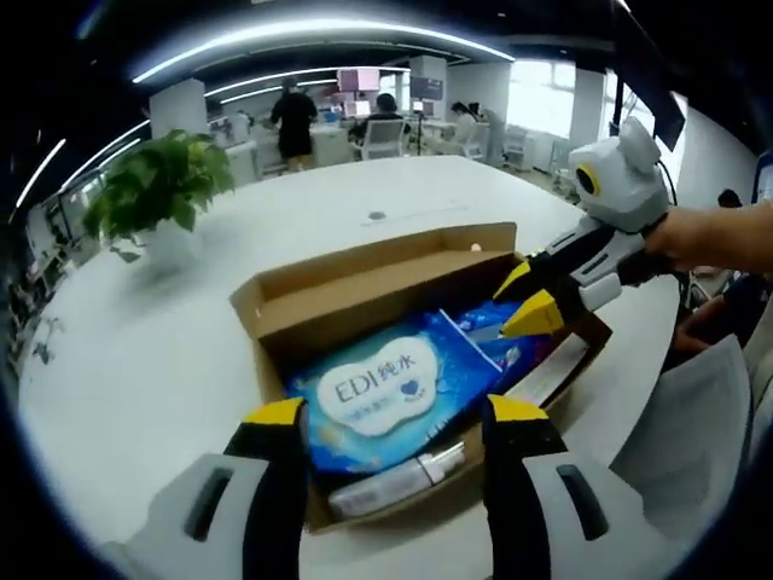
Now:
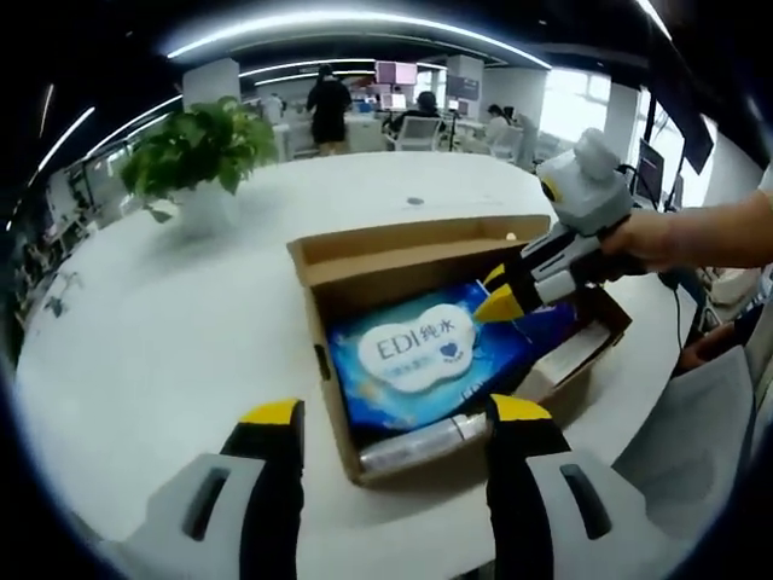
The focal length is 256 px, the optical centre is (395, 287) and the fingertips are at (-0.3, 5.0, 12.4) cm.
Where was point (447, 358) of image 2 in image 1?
[407, 397]
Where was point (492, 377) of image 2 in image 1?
[458, 412]
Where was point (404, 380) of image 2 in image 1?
[364, 423]
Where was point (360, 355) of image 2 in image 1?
[320, 400]
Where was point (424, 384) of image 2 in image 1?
[386, 426]
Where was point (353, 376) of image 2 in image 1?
[313, 422]
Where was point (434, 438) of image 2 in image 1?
[399, 479]
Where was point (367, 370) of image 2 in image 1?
[327, 414]
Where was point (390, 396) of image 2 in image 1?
[353, 440]
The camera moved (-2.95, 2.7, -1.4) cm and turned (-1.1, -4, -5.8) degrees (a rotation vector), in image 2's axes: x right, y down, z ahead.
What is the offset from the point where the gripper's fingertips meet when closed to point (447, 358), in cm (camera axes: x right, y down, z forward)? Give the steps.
In image 1: (407, 397)
Lens distortion: too large to triangulate
Estimated depth: about 21.5 cm
Right of the camera: about 4.5 cm
Down from the camera: about 6.2 cm
From the fingertips = (right, down, depth) - fingertips = (4.5, 6.2, 21.5) - (-0.3, 5.0, 12.4) = (4.8, 1.2, 9.1) cm
Between the fingers? no
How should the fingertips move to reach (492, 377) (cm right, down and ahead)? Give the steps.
In image 1: (458, 412)
Lens distortion: too large to triangulate
Estimated depth: about 20.1 cm
Right of the camera: about 8.3 cm
Down from the camera: about 7.8 cm
From the fingertips = (right, down, depth) - fingertips = (8.3, 7.8, 20.1) - (-0.3, 5.0, 12.4) = (8.6, 2.8, 7.7) cm
Between the fingers? no
